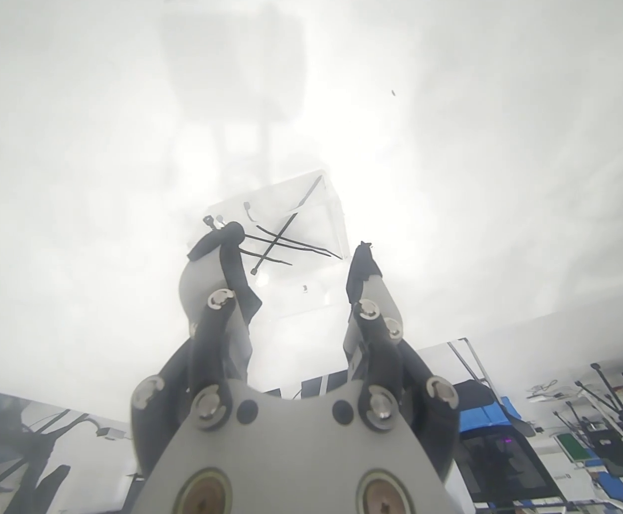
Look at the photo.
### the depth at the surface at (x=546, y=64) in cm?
13.0

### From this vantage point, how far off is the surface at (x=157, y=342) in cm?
25.7

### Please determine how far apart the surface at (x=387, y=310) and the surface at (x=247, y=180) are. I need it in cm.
12.1

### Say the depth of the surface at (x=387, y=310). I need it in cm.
8.8

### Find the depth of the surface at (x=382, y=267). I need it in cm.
22.1

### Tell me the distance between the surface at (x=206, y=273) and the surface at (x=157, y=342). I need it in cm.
23.5

